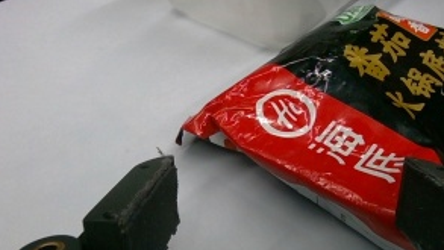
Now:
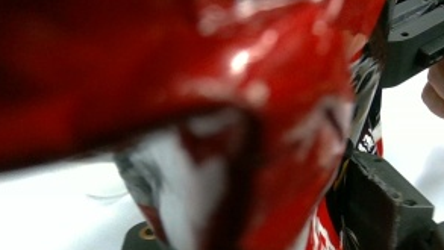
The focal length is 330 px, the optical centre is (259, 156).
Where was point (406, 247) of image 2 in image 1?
on the gripper
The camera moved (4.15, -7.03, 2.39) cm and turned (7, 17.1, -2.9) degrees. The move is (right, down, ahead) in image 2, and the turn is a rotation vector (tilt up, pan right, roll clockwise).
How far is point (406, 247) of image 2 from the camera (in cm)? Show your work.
Match in image 1: it moves with the camera, so can't triangulate
Depth ≈ 7.2 cm
